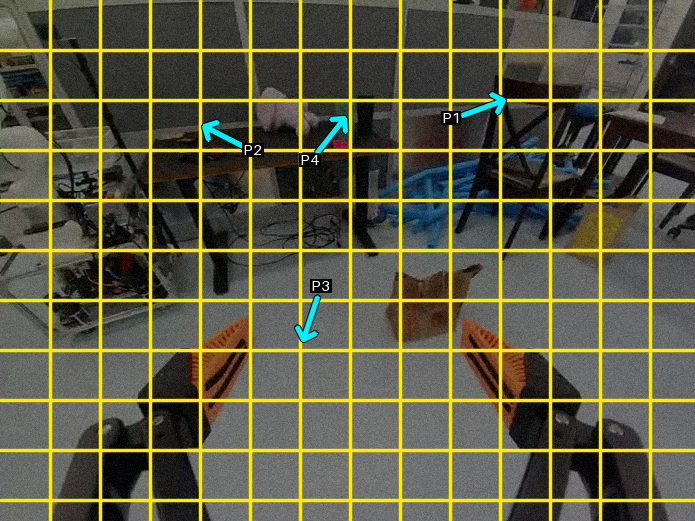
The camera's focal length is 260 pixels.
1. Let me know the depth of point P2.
Point P2 sits about 140.0 cm away.
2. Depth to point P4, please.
Estimated at 114.7 cm.
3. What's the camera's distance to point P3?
Approximately 115.3 cm.
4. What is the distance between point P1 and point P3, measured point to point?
~143.9 cm
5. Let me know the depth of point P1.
Maybe 119.8 cm.
